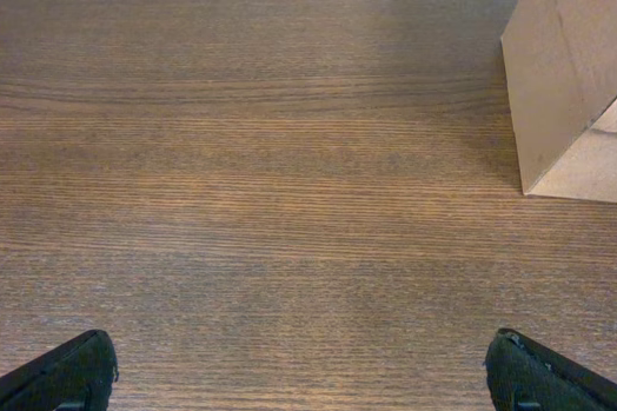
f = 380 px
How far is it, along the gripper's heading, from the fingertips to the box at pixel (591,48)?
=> Something like 10.5 centimeters.
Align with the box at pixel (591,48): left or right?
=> Right, judging by the image.
